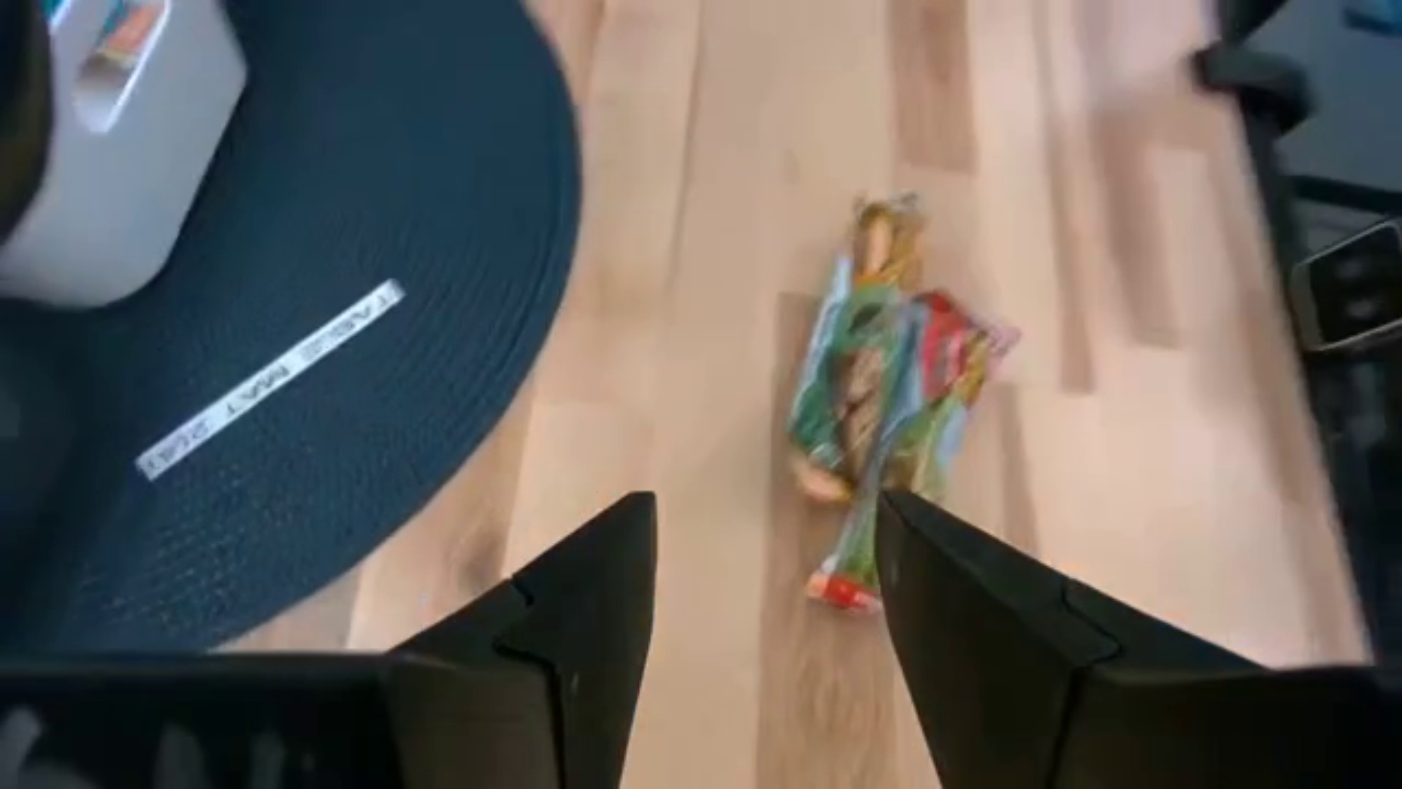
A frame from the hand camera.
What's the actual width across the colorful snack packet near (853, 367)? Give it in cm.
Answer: 3.4 centimetres.
